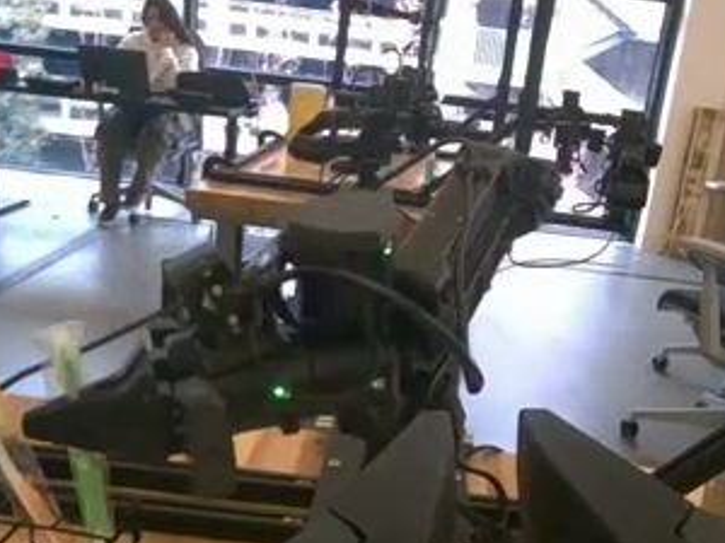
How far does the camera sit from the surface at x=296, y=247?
~17.6in
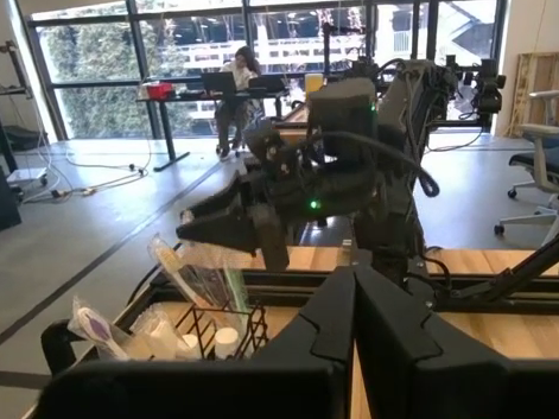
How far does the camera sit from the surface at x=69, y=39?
~182.3in
